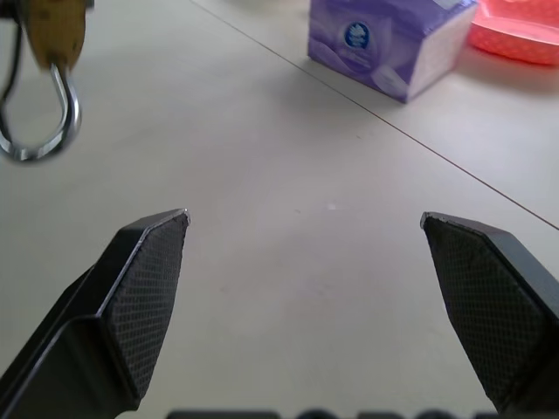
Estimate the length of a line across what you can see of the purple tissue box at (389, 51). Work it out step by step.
Physical span ≈ 14.2 cm
Opposite edges: (307, 51), (459, 51)
Apparent span = 459 - 307 = 152 px
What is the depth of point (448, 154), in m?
0.265
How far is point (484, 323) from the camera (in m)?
0.072
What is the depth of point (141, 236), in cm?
7.4
